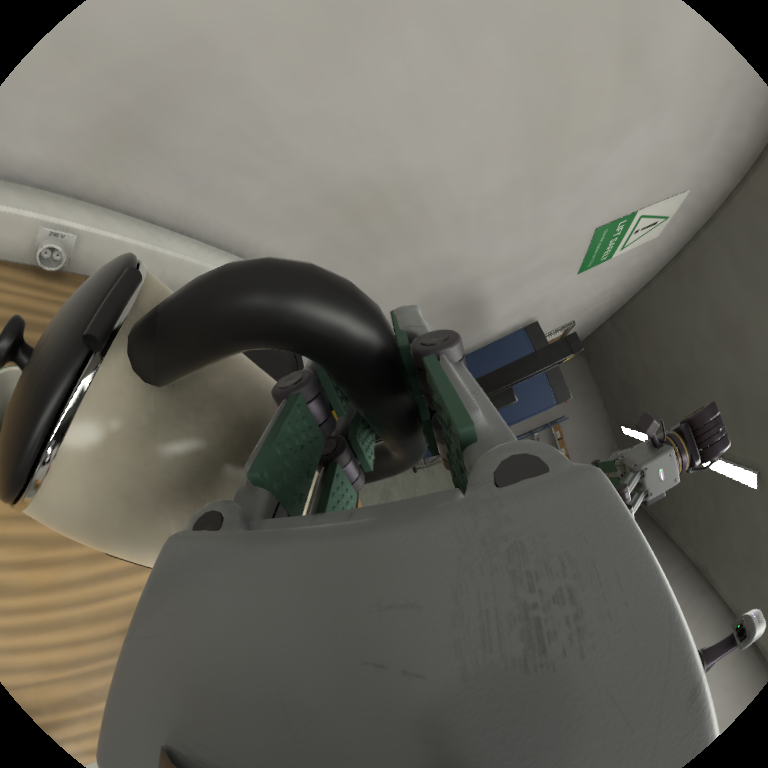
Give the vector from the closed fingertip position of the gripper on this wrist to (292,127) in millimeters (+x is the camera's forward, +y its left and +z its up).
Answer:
(110, 107, 300)

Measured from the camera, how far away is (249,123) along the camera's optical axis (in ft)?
0.689

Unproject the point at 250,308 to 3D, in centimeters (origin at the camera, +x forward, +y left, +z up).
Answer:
(5.8, 2.9, 1.6)

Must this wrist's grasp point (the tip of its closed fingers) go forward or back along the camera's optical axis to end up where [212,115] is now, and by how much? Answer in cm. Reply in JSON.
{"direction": "forward", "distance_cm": 4.9}

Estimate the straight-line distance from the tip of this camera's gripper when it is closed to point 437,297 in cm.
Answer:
80.6

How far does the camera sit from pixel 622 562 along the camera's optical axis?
1.9 cm

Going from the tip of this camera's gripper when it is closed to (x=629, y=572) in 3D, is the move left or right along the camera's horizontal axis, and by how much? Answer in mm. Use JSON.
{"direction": "right", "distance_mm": 25}

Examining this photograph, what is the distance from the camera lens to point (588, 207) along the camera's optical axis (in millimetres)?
567

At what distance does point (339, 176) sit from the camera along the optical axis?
342 millimetres

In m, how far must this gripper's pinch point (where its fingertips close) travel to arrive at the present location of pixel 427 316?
0.911

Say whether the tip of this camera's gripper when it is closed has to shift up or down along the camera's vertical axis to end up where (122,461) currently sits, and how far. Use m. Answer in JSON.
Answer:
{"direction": "down", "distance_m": 0.024}

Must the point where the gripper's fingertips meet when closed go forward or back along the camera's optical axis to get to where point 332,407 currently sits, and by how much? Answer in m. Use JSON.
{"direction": "back", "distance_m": 0.019}

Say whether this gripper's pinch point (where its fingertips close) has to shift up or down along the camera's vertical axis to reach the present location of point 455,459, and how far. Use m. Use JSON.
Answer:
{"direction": "down", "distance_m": 0.018}

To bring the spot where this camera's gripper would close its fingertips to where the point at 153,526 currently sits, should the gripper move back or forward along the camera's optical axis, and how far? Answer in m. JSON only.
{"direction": "back", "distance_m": 0.058}

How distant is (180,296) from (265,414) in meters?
0.077

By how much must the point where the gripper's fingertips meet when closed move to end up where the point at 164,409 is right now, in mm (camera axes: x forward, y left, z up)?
(-56, 68, -9)

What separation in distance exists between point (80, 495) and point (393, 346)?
10.8 cm

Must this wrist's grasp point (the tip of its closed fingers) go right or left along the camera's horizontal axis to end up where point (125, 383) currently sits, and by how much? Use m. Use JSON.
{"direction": "left", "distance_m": 0.074}

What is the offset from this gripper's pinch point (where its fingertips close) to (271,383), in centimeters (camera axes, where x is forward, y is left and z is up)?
(2.3, 6.1, -0.1)

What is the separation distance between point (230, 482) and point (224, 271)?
79 mm
